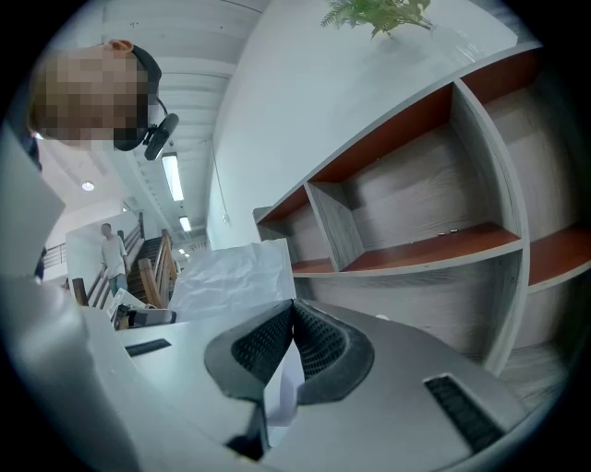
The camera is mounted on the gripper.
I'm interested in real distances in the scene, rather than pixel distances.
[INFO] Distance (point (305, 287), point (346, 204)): 39.1cm
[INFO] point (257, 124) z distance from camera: 62.3cm
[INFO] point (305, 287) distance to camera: 57.5cm
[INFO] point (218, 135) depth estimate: 127.6cm
